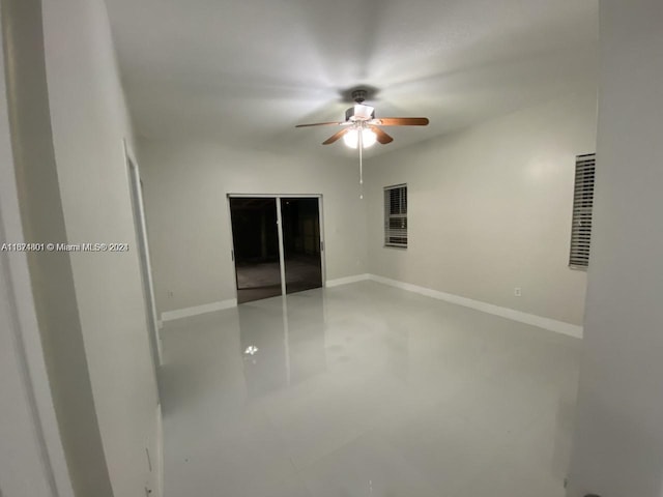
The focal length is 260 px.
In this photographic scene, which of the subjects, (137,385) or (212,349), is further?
(212,349)

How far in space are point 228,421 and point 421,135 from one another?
4241mm

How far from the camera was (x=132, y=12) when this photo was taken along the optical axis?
152 cm

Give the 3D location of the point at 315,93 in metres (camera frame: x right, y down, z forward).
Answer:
(-0.16, -1.50, 2.55)

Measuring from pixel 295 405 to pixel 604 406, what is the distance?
6.06 feet

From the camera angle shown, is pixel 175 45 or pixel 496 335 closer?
pixel 175 45

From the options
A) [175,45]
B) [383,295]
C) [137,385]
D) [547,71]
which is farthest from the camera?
[383,295]

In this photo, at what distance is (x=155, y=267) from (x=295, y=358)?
2.60 m

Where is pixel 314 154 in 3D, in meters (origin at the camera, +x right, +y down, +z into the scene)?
(-0.32, -1.77, 4.95)

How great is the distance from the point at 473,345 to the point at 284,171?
3.91m

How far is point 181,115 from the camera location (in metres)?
2.96

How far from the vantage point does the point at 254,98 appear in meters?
2.60

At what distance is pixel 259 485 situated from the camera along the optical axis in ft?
4.77

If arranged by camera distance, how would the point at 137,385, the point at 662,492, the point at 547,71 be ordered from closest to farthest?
the point at 662,492 < the point at 137,385 < the point at 547,71

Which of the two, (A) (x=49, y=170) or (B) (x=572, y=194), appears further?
(B) (x=572, y=194)

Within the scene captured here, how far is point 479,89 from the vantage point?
2.59 m

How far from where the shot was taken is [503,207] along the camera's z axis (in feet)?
11.4

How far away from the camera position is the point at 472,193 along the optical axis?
3818 mm

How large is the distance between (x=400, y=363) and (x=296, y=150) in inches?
148

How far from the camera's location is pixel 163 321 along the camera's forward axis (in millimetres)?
3842

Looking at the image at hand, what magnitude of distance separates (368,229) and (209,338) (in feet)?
12.5

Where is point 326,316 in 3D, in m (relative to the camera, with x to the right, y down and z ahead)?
(-0.07, 1.00, 3.87)

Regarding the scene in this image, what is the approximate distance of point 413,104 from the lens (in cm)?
288
